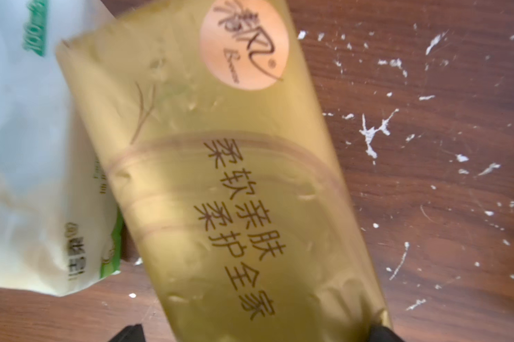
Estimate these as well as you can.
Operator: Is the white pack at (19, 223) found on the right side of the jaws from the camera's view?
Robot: No.
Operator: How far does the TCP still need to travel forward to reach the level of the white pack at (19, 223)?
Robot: 0.9 in.
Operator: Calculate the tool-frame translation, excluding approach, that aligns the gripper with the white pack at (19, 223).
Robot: Left 3.9 in, then up 1.3 in.
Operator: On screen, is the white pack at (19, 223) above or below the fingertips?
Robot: Above.
